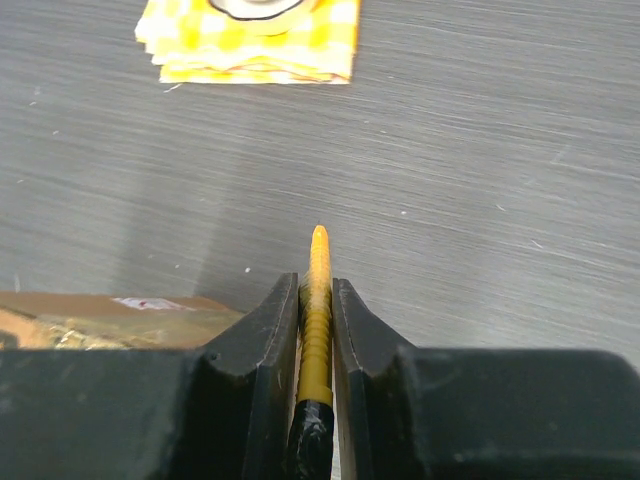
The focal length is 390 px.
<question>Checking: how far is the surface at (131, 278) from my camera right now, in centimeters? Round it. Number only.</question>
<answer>43</answer>
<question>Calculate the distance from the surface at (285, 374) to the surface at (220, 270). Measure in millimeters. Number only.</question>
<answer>347</answer>
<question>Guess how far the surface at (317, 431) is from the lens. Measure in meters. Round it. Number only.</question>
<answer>0.08</answer>
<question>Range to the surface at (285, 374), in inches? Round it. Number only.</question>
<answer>3</answer>
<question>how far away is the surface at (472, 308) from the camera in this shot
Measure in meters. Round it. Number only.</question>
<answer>0.38</answer>
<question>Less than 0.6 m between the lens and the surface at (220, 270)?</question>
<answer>Yep</answer>
